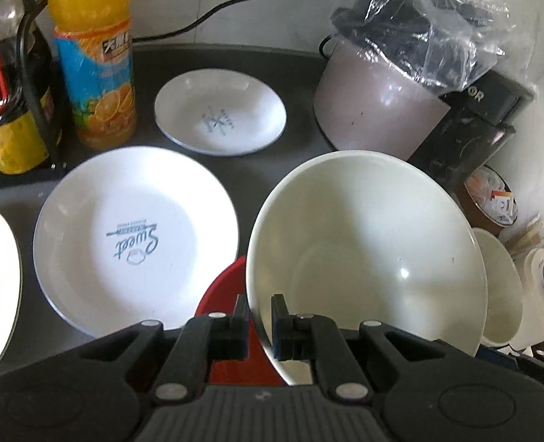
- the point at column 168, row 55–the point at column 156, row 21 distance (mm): 60
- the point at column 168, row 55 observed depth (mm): 407
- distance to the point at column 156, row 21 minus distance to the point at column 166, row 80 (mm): -66
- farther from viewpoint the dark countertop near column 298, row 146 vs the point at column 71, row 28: dark countertop near column 298, row 146
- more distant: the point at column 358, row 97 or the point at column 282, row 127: point at column 282, row 127
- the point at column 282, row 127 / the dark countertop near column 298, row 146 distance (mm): 46
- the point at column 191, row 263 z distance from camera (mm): 295
